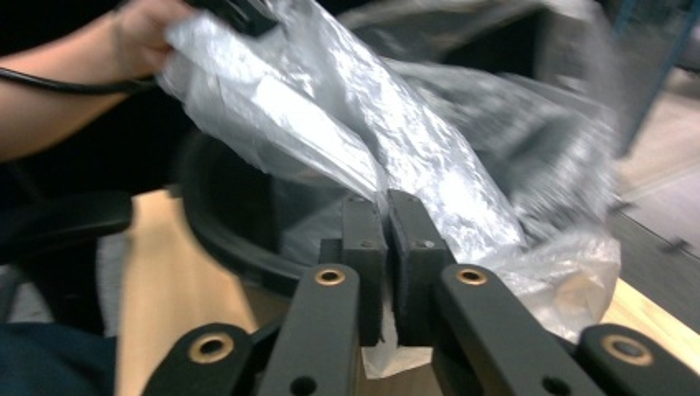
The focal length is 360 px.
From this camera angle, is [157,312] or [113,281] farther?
[113,281]

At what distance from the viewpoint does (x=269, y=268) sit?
0.160 m

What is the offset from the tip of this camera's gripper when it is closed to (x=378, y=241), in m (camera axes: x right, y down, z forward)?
(-0.002, 0.004, -0.029)

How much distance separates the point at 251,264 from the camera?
16.2 centimetres

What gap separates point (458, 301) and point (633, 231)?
1.861 meters

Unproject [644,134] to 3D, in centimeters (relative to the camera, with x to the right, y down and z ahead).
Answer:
(180.4, -38.6, 217.2)

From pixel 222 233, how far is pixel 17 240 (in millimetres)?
424

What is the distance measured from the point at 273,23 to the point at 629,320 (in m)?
0.495

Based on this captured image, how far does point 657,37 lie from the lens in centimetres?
143.1

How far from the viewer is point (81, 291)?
521 millimetres

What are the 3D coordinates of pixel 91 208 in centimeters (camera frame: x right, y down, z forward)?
(-34.5, 1.5, 47.7)

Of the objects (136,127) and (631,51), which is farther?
(631,51)

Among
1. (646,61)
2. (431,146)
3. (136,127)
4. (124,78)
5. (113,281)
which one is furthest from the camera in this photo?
(646,61)

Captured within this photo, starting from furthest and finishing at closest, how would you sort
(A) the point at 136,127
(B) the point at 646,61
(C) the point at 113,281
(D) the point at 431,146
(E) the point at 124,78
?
1. (B) the point at 646,61
2. (C) the point at 113,281
3. (A) the point at 136,127
4. (E) the point at 124,78
5. (D) the point at 431,146

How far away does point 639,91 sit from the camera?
1.592 m

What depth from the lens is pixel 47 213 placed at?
1.527ft

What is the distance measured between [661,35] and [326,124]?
190.9 centimetres

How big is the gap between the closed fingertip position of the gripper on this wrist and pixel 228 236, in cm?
9.4

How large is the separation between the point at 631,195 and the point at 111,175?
7.116 feet

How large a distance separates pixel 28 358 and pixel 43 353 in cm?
2.2

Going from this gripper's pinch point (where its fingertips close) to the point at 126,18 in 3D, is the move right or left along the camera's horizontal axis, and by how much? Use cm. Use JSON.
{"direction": "left", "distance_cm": 21.7}

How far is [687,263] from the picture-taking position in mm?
1359

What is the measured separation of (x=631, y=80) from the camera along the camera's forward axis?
1519 mm

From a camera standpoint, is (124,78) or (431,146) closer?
(431,146)

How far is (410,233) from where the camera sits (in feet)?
0.282

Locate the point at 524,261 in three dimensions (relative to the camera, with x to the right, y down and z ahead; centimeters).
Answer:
(6.5, 2.4, 13.3)

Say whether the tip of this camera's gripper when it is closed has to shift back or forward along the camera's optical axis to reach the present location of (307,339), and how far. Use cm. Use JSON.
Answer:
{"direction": "back", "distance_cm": 5.8}
